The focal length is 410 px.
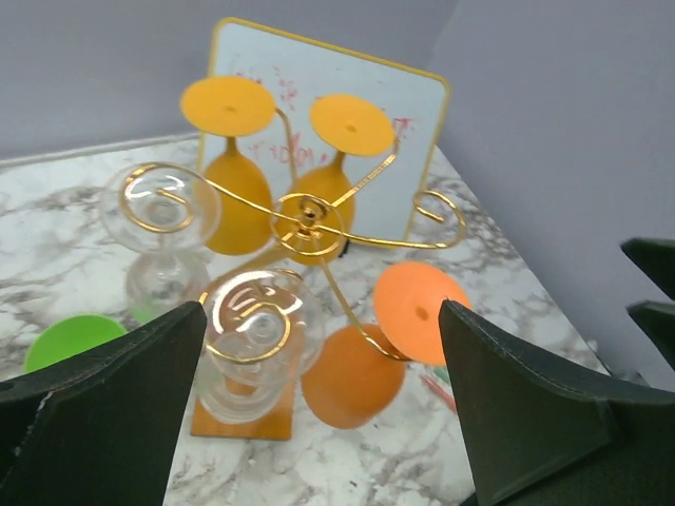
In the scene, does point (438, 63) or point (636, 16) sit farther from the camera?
point (438, 63)

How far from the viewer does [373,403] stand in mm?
333

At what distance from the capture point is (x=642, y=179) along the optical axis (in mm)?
644

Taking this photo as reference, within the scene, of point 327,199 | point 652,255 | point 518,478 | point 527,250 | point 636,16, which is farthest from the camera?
point 527,250

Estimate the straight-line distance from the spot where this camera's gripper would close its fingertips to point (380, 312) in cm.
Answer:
11.4

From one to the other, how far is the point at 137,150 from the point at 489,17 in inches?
26.99

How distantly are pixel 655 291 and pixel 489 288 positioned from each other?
26.3 cm

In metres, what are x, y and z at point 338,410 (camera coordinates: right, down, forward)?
(-0.003, 0.127, 0.344)

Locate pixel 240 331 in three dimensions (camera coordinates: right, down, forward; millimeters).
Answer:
(-54, 40, 224)

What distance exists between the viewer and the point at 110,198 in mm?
247

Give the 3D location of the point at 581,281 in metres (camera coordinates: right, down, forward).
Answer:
(0.459, 0.045, 0.781)

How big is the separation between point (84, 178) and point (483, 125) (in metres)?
0.74

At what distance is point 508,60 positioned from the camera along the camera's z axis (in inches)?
30.27

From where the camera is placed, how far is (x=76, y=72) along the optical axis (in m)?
0.56

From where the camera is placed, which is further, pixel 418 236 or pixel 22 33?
pixel 418 236

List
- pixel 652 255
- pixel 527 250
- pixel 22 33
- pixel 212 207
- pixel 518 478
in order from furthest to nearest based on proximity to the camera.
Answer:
pixel 527 250, pixel 22 33, pixel 652 255, pixel 212 207, pixel 518 478

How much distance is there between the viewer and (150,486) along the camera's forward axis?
106 mm

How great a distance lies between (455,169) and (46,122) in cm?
77.8

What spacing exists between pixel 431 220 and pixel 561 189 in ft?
0.80

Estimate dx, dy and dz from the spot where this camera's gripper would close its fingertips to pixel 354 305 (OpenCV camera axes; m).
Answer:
(0.029, 0.056, 0.508)

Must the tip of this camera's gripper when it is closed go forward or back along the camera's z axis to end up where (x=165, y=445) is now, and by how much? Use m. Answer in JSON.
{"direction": "back", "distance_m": 0.035}

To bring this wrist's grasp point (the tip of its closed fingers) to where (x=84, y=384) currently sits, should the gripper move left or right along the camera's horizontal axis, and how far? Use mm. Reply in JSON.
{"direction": "left", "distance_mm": 43}

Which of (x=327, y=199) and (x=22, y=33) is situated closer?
(x=327, y=199)

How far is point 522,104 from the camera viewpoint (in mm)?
773

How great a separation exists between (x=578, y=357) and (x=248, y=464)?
0.60 meters

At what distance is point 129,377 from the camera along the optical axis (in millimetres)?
95

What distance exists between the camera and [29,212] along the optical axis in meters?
0.58
